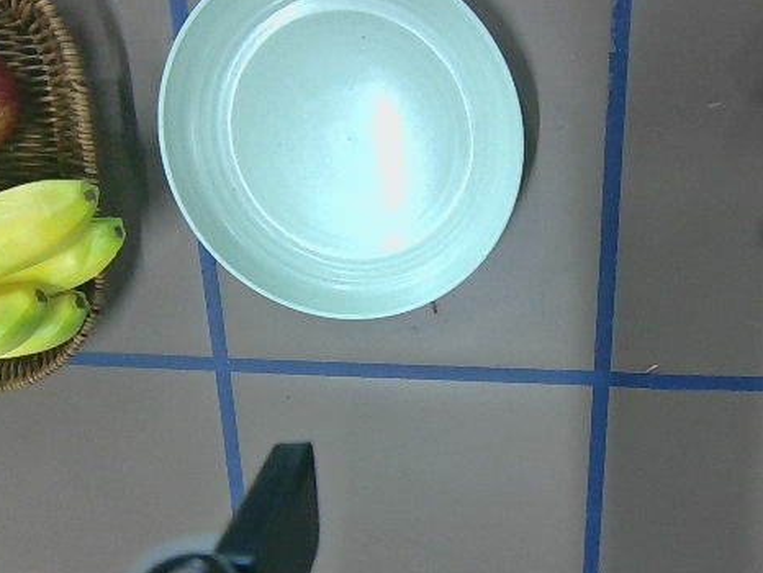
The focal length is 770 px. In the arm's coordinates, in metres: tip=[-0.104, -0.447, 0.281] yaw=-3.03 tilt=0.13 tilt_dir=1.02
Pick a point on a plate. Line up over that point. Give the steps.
Plate: at (343, 125)
Going straight down, the gripper lands at: (560, 187)
Gap right in the image ≈ -0.119 m
Gap up in the image ≈ 0.035 m
Image right, in the arm's axes = (cos(yaw), sin(yaw)) = (cos(-3.03), sin(-3.03)) = (-0.994, -0.111)
Image up, in the arm's axes = (-sin(yaw), cos(yaw)) = (0.111, -0.994)
Move = gap right × image right + gap up × image up = -0.119 × (-0.994, -0.111) + 0.035 × (0.111, -0.994) = (0.122, -0.022) m
Target = tip + move = (-0.104, -0.447) + (0.122, -0.022) = (0.018, -0.469) m
Distance to move = √(0.122² + (-0.022)²) = 0.124 m
Lined up before moving (within 0.02 m)? 0.124 ≥ 0.02, so no
